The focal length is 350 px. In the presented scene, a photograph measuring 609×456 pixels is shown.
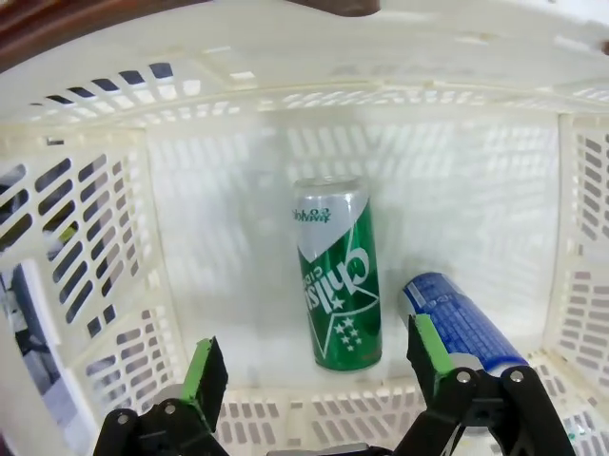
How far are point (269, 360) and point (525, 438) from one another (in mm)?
226

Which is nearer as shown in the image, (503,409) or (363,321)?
(503,409)

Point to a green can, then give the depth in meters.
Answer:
(337, 276), 0.217 meters

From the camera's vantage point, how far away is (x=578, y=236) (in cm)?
22.9

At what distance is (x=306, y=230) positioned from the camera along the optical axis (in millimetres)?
217

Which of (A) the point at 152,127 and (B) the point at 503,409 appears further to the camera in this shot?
(A) the point at 152,127

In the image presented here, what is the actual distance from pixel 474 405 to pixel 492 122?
22.0 centimetres

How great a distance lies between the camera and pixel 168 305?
10.10 inches

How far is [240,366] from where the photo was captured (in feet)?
0.902

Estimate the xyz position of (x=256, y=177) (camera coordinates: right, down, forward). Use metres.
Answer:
(-0.031, -0.042, 0.242)

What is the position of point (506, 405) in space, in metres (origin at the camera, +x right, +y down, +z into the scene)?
(0.066, 0.054, 0.086)

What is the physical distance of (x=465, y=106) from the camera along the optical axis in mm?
226

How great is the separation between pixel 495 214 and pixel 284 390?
23.0 cm

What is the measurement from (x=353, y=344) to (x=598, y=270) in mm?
214

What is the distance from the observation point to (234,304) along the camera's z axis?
10.33 inches

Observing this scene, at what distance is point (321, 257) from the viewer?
0.216 metres

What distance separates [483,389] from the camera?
0.302 ft

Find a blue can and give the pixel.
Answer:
[457,323]

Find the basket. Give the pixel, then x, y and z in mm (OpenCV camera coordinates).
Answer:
(220, 190), at (-57, -33, 243)
